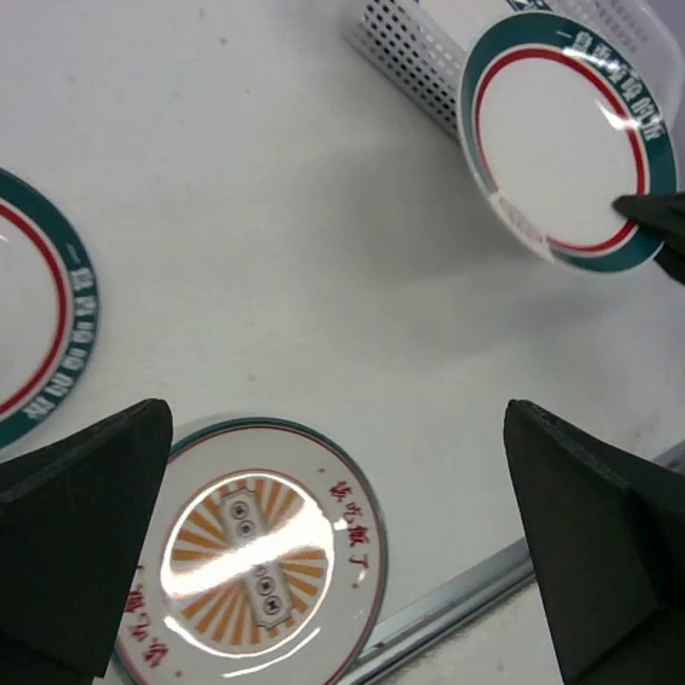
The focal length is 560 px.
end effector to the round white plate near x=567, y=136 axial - 29.7cm
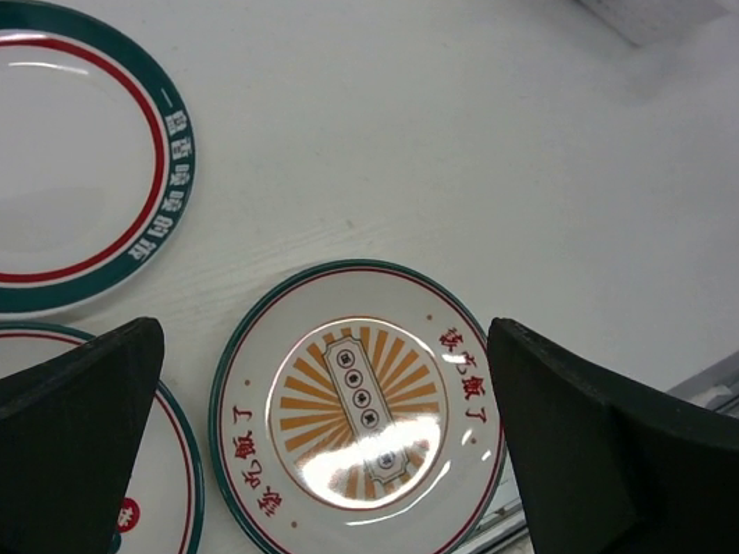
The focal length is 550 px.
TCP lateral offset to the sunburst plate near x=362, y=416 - right by 1.7cm
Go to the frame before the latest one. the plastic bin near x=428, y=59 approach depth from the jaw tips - 39.7cm
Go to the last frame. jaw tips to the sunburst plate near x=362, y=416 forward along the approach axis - 6.6cm
